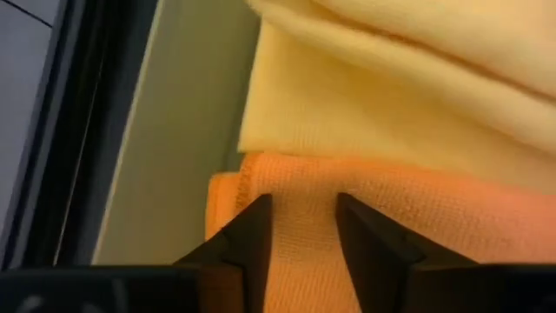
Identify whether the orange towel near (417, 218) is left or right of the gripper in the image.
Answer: right
